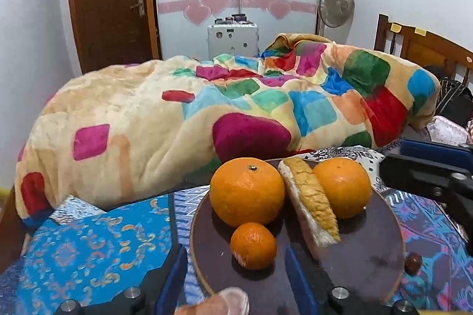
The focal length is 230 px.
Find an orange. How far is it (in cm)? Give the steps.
Location: (245, 187)
Opposite edges: (210, 195), (284, 187)
Apparent span = √((284 − 210)² + (195 − 187)²) = 74 px
Physical span ≈ 6.3 cm
Depth = focal length × physical span ÷ apparent span = 230 × 6.3 ÷ 74 = 19.6 cm
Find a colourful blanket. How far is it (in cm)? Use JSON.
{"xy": [119, 135], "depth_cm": 40.5}
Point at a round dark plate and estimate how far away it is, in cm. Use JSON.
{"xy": [365, 262], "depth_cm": 17.0}
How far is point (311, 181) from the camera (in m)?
0.172
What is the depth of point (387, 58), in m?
0.475
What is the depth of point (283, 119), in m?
0.457
